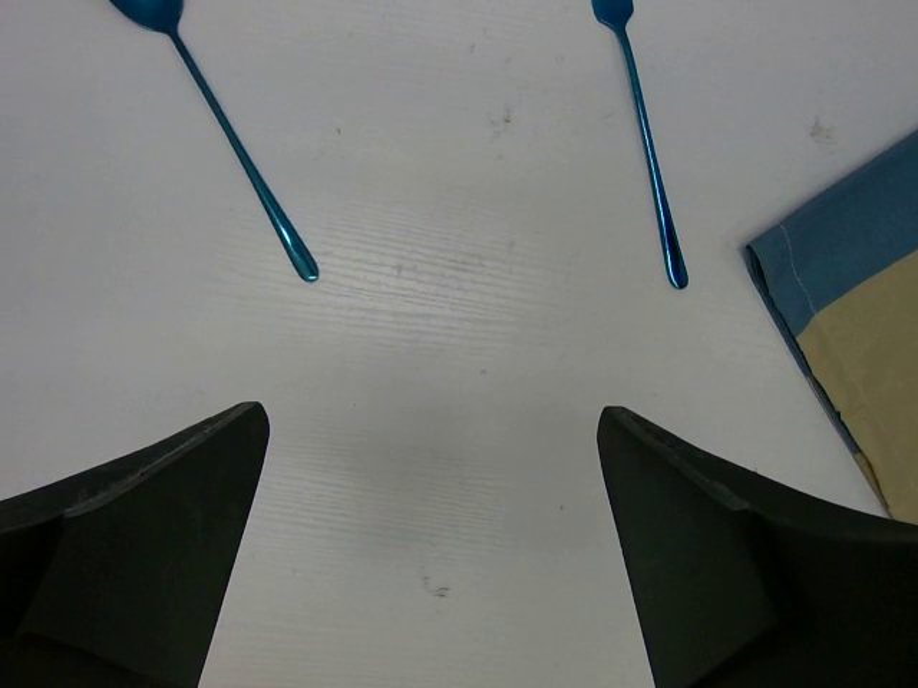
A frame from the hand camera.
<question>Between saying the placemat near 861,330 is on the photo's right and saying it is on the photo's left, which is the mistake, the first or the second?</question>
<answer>The second</answer>
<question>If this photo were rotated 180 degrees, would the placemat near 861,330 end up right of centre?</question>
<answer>No</answer>
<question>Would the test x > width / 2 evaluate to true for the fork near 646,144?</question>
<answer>Yes</answer>
